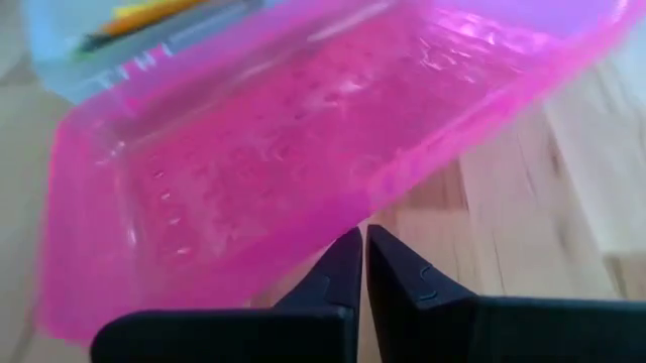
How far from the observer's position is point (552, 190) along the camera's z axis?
0.138 metres

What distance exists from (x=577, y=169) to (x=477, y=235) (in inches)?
2.19

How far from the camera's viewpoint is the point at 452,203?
0.141m

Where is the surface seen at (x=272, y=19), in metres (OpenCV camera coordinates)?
(-0.033, -0.094, 0.187)

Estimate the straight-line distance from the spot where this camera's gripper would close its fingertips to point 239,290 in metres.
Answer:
0.052

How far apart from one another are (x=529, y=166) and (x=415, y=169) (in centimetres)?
5.2

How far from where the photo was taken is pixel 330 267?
7.4cm

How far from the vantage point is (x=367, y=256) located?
89 mm

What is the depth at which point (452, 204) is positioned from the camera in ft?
0.462

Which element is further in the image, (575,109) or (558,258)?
(575,109)

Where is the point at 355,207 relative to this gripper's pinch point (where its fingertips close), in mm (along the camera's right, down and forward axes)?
(0, -9, 24)

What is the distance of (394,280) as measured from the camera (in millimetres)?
68

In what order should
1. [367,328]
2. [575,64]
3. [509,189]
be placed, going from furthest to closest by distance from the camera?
[575,64]
[509,189]
[367,328]

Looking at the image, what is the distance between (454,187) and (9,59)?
342 millimetres

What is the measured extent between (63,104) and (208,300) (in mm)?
192

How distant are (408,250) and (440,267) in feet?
0.172

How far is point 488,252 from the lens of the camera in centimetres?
12.8

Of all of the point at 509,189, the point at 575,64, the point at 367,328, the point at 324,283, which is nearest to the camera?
the point at 324,283

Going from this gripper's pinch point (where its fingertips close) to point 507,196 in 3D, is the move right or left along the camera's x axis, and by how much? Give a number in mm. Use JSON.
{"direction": "right", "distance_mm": 65}

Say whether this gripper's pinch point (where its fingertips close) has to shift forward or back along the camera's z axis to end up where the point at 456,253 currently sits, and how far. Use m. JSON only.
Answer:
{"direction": "forward", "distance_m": 0.020}

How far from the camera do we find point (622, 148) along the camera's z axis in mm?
144

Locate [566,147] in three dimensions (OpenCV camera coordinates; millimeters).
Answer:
(108, -16, 148)

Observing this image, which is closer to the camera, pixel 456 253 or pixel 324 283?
pixel 324 283

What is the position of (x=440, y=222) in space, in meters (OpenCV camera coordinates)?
(0.046, 0.016, 0.137)

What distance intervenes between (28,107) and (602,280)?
333 millimetres

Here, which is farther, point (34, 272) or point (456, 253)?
point (34, 272)

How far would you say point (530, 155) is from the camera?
0.486ft
